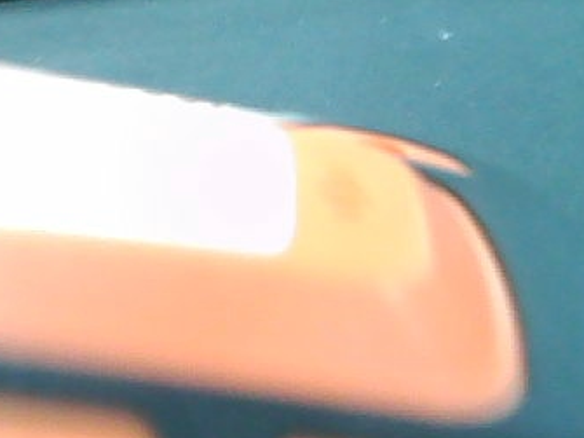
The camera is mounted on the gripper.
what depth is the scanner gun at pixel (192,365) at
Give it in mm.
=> Estimated at 59 mm.
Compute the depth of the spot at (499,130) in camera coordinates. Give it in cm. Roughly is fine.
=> Looks like 45 cm.
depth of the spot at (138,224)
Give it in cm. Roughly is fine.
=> It's about 7 cm away.
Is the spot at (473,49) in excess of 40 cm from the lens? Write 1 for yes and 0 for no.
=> 1
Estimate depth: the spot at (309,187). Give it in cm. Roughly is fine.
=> Roughly 8 cm.
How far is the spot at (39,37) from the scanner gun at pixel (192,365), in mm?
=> Estimated: 642 mm.
